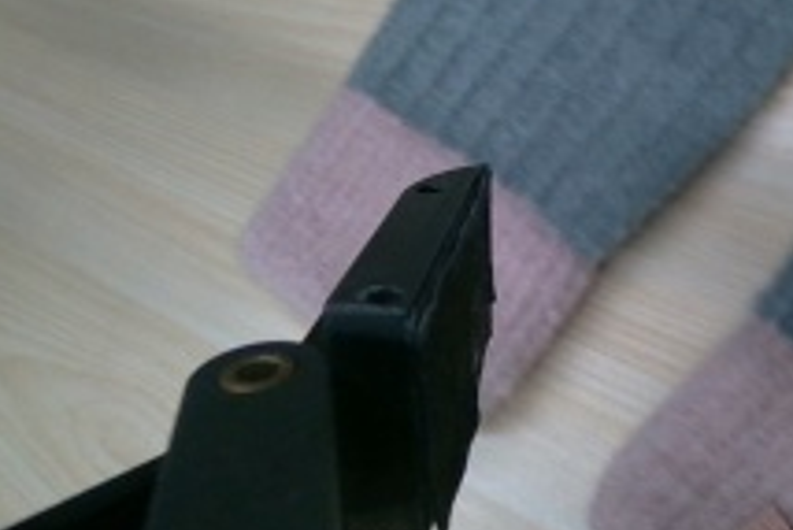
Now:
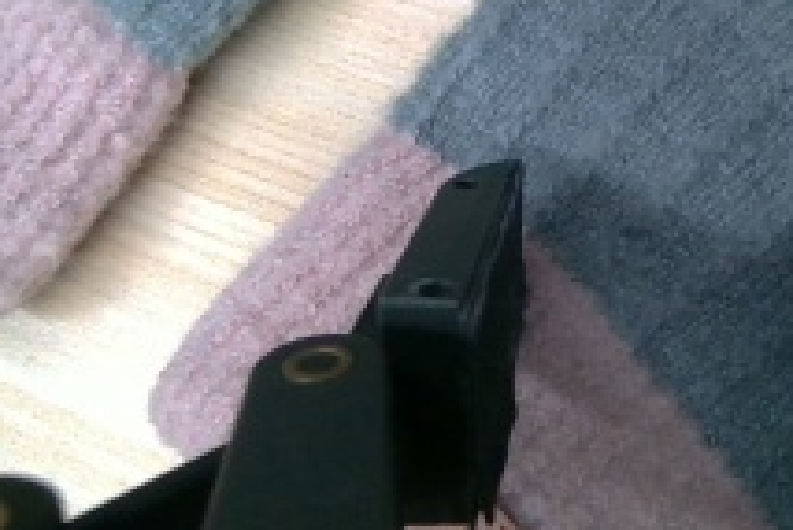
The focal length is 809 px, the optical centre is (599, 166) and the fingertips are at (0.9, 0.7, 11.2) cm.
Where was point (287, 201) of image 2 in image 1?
[680, 369]
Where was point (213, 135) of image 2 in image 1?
[618, 311]
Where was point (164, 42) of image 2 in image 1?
[586, 244]
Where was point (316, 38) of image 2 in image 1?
[690, 239]
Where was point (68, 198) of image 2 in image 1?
[518, 354]
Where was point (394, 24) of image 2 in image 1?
[753, 232]
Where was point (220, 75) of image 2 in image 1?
[622, 267]
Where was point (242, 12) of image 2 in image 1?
[639, 220]
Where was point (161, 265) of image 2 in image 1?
[586, 411]
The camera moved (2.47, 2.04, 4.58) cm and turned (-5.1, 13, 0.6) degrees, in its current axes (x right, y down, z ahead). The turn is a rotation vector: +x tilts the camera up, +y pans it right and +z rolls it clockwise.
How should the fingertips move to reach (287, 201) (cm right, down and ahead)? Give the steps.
Match in image 1: (680, 369)
Lens distortion: small
Corrected for the turn = (680, 369) rotated by (5.1, -13, -0.6) degrees = (497, 294)
Parallax in x = 497 - 287 = 210 px
Pixels from centre = 497 - 599 = -102 px
Depth = (focal length · move right - pixels from centre · move ahead) / parallax = (809 · 2.47 - (-102) · 4.58) / 210 = (1998.23 - (-467.16)) / 210 = 2465.39 / 210 = 11.7 cm
Right of the camera = (x - centre x) · depth / focal length = (287 - 599) · 11.7 / 809 = -4.5 cm
Down from the camera = (y - centre y) · depth / focal length = (201 - 166) · 11.7 / 809 = 0.5 cm
From the fingertips = (right, down, depth) - fingertips = (-4.5, 0.5, 11.7) - (0.9, 0.7, 11.2) = (-5.4, -0.2, 0.5) cm
Between the fingers? no
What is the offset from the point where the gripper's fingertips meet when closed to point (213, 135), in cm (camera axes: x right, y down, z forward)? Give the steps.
Match in image 1: (618, 311)
Lens distortion: small
Corrected for the turn = (618, 311) rotated by (5.1, -13, -0.6) degrees = (434, 240)
Parallax in x = 434 - 213 = 221 px
Pixels from centre = 434 - 599 = -165 px
Depth = (focal length · move right - pixels from centre · move ahead) / parallax = (809 · 2.47 - (-165) · 4.58) / 221 = (1998.23 - (-755.7)) / 221 = 2753.93 / 221 = 12.5 cm
Right of the camera = (x - centre x) · depth / focal length = (213 - 599) · 12.5 / 809 = -6.0 cm
Down from the camera = (y - centre y) · depth / focal length = (135 - 166) · 12.5 / 809 = -0.5 cm
From the fingertips = (right, down, depth) - fingertips = (-6.0, -0.5, 12.5) - (0.9, 0.7, 11.2) = (-6.9, -1.2, 1.3) cm
Between the fingers? no
